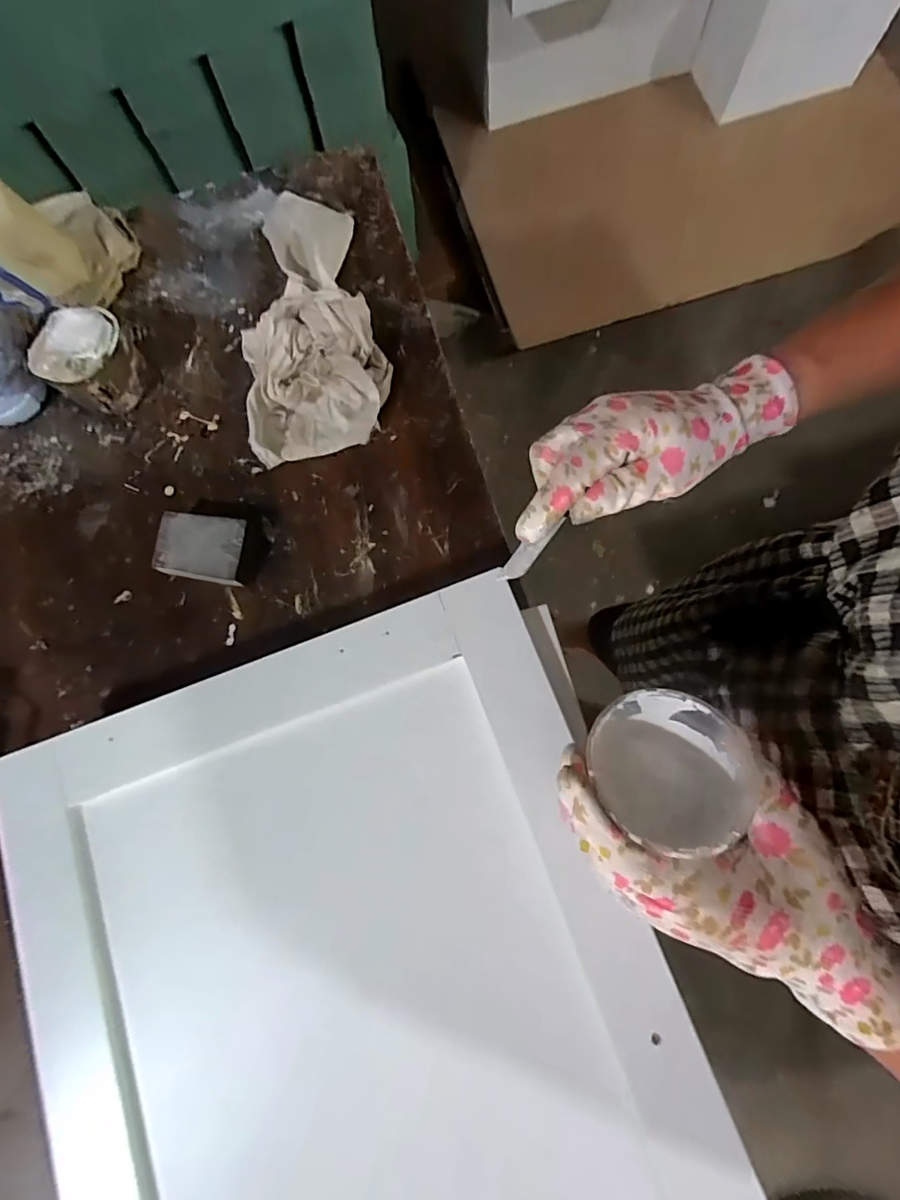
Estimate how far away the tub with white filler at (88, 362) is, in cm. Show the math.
Endpoints: (42, 325), (146, 392)
True size ≈ 10.3 cm
Size in pixels = sqrt((146 - 42)^2 + (392 - 325)^2) = 124 px
Focal length ≈ 500 px
Distance from the camera = focal length * true size / size in pixels = 500 * 10.3 / 124 = 41.5 cm
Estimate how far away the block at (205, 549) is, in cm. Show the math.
Endpoints: (155, 544), (241, 553)
True size ≈ 6.9 cm
Size in pixels = sqrt((241 - 155)^2 + (553 - 544)^2) = 86 px
Distance from the camera = focal length * true size / size in pixels = 500 * 6.9 / 86 = 40.1 cm
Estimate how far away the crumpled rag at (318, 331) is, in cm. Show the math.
Endpoints: (288, 191), (309, 459)
True size ≈ 22.8 cm
Size in pixels = sqrt((309 - 288)^2 + (459 - 191)^2) = 269 px
Distance from the camera = focal length * true size / size in pixels = 500 * 22.8 / 269 = 42.4 cm
